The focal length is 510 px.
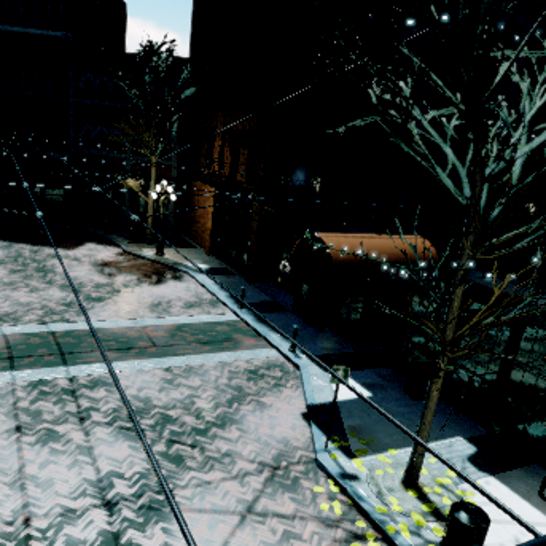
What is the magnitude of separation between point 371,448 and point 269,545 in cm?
382

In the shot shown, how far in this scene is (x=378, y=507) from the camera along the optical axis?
9.28 m

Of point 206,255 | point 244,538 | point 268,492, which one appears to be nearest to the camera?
point 244,538

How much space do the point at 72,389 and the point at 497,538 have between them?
31.8ft

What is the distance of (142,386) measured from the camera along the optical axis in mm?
12792

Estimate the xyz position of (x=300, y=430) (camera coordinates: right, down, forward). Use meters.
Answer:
(0.61, 3.74, 11.79)

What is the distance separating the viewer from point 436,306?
14.1 m

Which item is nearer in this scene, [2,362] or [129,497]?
[129,497]

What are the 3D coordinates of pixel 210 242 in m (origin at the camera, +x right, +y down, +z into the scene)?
(-3.30, -1.47, 26.43)

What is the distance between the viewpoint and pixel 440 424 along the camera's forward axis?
1272 centimetres

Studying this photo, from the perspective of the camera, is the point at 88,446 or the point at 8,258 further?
the point at 8,258

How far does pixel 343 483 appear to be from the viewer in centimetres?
986

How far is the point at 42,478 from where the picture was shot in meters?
8.96

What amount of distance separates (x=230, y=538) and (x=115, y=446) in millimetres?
3346

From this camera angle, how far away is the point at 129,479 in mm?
9270

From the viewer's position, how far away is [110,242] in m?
27.4

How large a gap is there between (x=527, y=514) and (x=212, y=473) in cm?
613

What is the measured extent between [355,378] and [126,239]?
17.6 metres

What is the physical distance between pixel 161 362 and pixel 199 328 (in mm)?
2983

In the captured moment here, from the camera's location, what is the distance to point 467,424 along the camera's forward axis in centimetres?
1291

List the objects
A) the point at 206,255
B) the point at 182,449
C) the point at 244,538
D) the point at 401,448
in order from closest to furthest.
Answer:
the point at 244,538 → the point at 182,449 → the point at 401,448 → the point at 206,255

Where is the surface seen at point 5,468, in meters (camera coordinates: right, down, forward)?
(-5.04, 3.69, 9.06)

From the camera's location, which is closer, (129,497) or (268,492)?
(129,497)
